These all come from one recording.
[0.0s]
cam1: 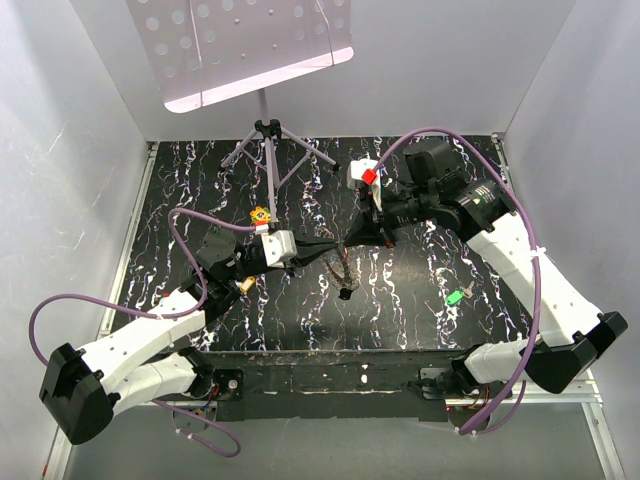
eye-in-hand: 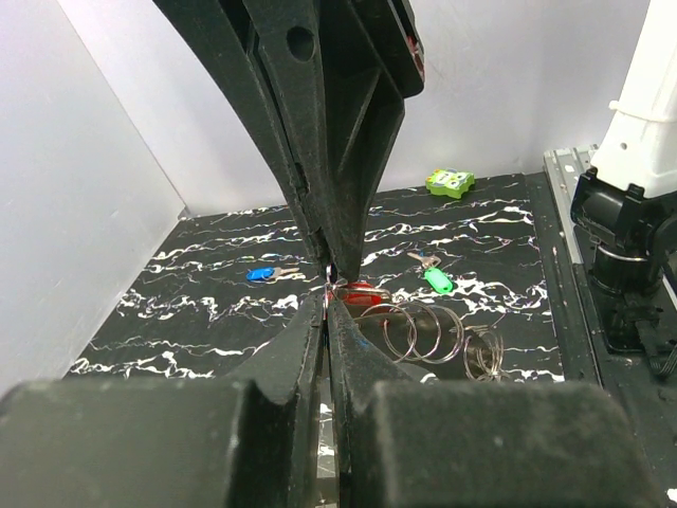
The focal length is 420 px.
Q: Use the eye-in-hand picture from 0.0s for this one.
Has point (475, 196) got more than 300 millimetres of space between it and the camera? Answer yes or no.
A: yes
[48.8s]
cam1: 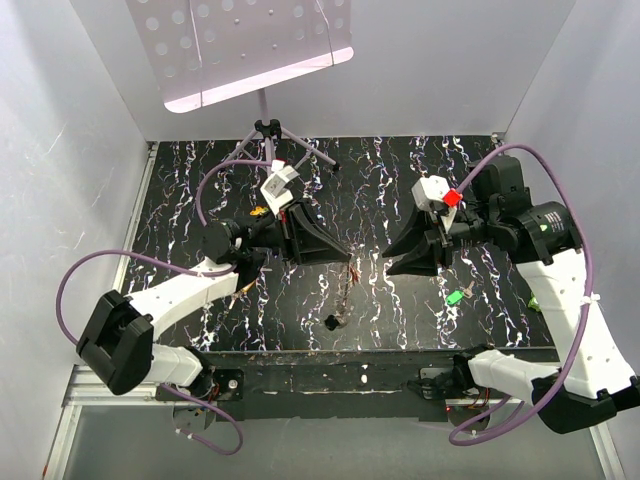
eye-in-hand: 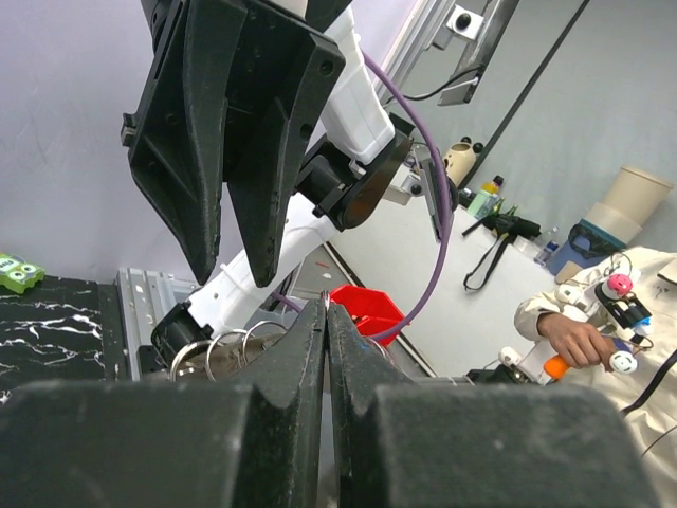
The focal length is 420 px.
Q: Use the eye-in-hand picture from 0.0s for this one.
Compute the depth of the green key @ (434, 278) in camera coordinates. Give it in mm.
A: approximately 558 millimetres
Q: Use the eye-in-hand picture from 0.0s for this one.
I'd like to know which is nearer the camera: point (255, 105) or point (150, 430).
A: point (150, 430)
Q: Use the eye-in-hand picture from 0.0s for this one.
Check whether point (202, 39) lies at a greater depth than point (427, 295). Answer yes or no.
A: no
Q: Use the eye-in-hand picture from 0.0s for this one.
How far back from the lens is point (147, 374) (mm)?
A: approximately 598 millimetres
